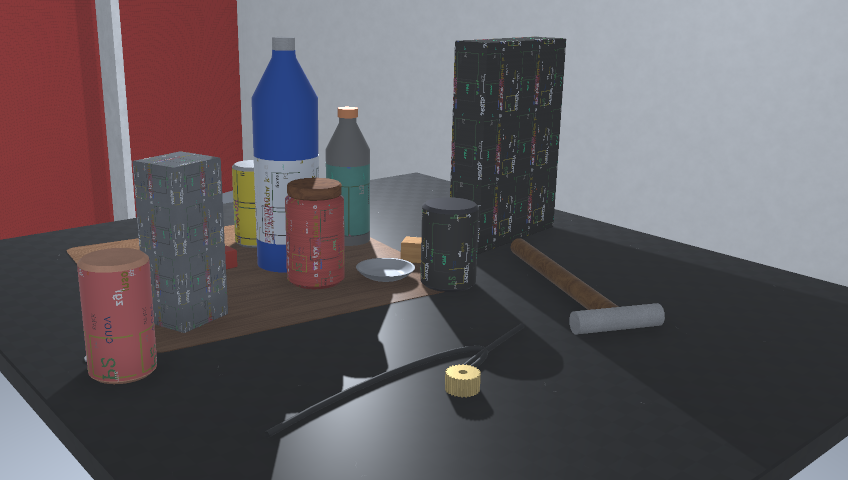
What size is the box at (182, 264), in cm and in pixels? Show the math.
Actual size ≈ 20.0 cm
Endpoints: (176, 152), (186, 331)
Size in pixels = √((186 − 176)² + (331 − 152)²) = 179 px
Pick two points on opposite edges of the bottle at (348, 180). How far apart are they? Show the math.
Actual size ≈ 20.6 cm
Endpoints: (348, 107), (348, 245)
Size in pixels = 245 − 107 = 138 px
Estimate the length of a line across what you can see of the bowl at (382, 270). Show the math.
Actual size ≈ 7.4 cm
Endpoints: (358, 270), (412, 270)
Size in pixels = 412 − 358 = 54 px
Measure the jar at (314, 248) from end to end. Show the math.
Actual size ≈ 14.1 cm
Endpoints: (314, 178), (315, 288)
Size in pixels = √((315 − 314)² + (288 − 178)²) = 110 px
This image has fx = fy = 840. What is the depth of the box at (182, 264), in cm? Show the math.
Distance = focal length × actual size ÷ size in pixels = 840 × 20.0 ÷ 179 = 93.9 cm
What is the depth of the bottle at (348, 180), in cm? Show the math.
Distance = focal length × actual size ÷ size in pixels = 840 × 20.6 ÷ 138 = 125.4 cm
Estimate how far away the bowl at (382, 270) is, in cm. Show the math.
Distance = focal length × actual size ÷ size in pixels = 840 × 7.4 ÷ 54 = 115.1 cm
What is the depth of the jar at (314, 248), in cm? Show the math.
Distance = focal length × actual size ÷ size in pixels = 840 × 14.1 ÷ 110 = 107.7 cm
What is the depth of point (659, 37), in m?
4.08
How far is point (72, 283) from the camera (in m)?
1.09
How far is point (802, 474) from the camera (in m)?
2.39
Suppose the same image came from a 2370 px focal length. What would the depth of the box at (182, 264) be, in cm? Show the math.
Distance = focal length × actual size ÷ size in pixels = 2370 × 20.0 ÷ 179 = 264.8 cm
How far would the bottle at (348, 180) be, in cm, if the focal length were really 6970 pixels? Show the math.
Distance = focal length × actual size ÷ size in pixels = 6970 × 20.6 ÷ 138 = 1040.4 cm
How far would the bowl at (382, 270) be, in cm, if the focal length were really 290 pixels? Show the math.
Distance = focal length × actual size ÷ size in pixels = 290 × 7.4 ÷ 54 = 39.7 cm
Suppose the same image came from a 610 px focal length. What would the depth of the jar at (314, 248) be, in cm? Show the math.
Distance = focal length × actual size ÷ size in pixels = 610 × 14.1 ÷ 110 = 78.2 cm
